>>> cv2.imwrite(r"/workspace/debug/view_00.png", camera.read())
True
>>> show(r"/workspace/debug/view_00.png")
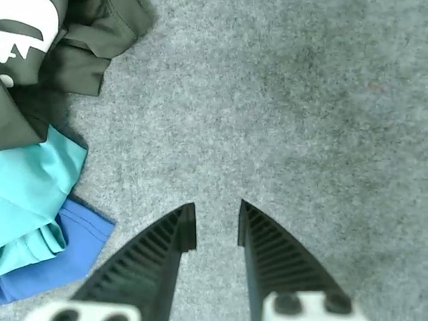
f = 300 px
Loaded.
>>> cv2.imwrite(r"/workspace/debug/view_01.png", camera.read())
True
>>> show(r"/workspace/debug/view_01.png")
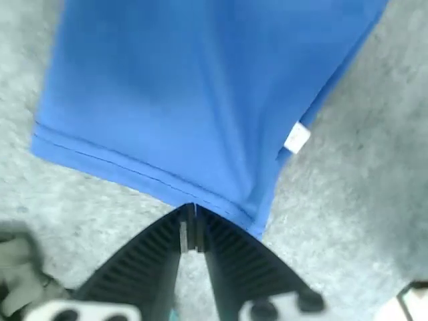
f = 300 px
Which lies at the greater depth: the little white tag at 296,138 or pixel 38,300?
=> pixel 38,300
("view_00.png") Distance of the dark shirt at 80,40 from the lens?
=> 20.1 centimeters
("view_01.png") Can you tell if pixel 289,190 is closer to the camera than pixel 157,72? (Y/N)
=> N
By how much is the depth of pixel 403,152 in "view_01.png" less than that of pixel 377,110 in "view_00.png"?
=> 3.7 centimeters
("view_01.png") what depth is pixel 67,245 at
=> 21.3 centimeters
